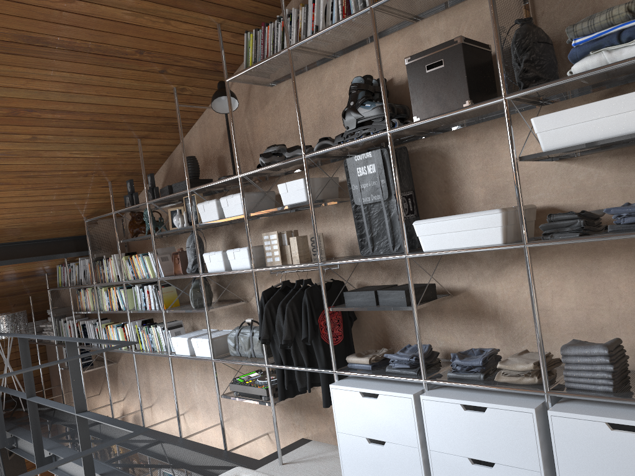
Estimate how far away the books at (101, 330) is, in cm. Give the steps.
Endpoints: (89, 323), (110, 323)
Physical size ≈ 20.0 cm
Size in the image = 110 − 89 = 21 px
Focal length ≈ 550 px
Depth = focal length × physical size / size in the image = 550 × 20.0 / 21 = 523.8 cm
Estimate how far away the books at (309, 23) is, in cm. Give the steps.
Endpoints: (310, 1), (308, 37)
Physical size ≈ 19.6 cm
Size in the image = √((310 − 308)² + (37 − 1)²) = 36 px
Depth = focal length × physical size / size in the image = 550 × 19.6 / 36 = 299.4 cm
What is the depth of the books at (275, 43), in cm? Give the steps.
Endpoints: (271, 22), (269, 58)
Physical size ≈ 20.5 cm
Size in the image = √((271 − 269)² + (58 − 22)²) = 36 px
Depth = focal length × physical size / size in the image = 550 × 20.5 / 36 = 313.2 cm
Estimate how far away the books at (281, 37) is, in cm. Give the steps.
Endpoints: (280, 16), (280, 51)
Physical size ≈ 20.3 cm
Size in the image = 51 − 16 = 35 px
Depth = focal length × physical size / size in the image = 550 × 20.3 / 35 = 319.0 cm
